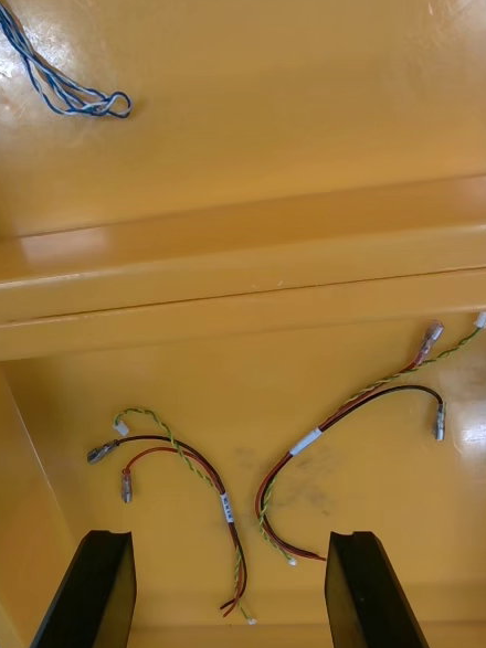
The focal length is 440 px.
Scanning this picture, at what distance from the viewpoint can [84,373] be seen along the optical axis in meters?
0.235

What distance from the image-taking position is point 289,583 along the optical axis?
0.297m

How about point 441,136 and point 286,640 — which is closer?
point 441,136

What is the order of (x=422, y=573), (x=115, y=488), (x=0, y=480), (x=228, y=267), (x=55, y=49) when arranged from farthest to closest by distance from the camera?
(x=422, y=573), (x=115, y=488), (x=0, y=480), (x=55, y=49), (x=228, y=267)

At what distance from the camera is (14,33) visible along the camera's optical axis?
0.170m

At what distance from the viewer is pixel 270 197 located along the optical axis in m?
0.194

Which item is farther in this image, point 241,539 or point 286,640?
point 286,640

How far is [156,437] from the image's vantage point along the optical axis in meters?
0.248

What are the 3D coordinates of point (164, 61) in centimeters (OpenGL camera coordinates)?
(-3.2, 10.5, -17.4)

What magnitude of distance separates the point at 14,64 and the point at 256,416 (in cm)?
19.8

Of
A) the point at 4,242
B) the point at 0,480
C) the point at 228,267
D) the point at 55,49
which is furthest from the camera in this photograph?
the point at 0,480

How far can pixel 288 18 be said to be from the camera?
167 millimetres

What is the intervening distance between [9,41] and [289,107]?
0.376ft

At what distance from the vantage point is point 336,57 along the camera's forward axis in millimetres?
172

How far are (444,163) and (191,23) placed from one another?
117 millimetres

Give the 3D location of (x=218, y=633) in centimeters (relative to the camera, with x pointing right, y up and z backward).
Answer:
(-1.9, -23.3, -32.0)

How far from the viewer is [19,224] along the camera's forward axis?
0.203 metres

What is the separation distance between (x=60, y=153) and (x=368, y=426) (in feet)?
0.676

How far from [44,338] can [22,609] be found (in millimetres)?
183

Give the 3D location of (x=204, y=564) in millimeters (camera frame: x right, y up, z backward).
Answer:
(-26, -165, -293)

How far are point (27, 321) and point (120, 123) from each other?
9.3cm

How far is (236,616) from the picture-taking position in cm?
31.4
